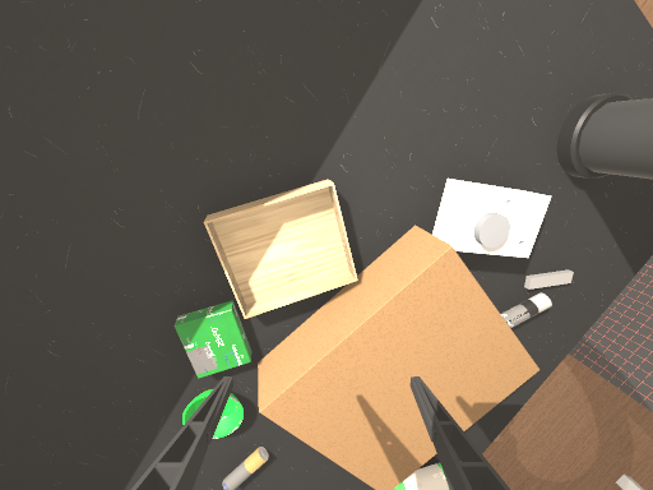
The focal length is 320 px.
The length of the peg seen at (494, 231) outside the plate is 9 mm.
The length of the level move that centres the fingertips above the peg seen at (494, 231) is 211 mm.
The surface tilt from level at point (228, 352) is 0 deg.
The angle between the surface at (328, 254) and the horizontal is 0 deg.
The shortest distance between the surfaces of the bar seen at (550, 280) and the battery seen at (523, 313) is 8 mm.
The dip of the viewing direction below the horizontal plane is 67 deg.
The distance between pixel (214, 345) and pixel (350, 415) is 158 mm.
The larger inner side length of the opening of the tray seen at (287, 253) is 118 mm.
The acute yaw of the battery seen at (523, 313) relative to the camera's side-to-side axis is 24 deg.
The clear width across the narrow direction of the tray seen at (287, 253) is 102 mm.
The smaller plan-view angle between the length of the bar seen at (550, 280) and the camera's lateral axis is 2 deg.
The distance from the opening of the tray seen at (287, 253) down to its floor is 23 mm.
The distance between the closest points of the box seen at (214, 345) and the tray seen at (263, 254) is 9 mm.
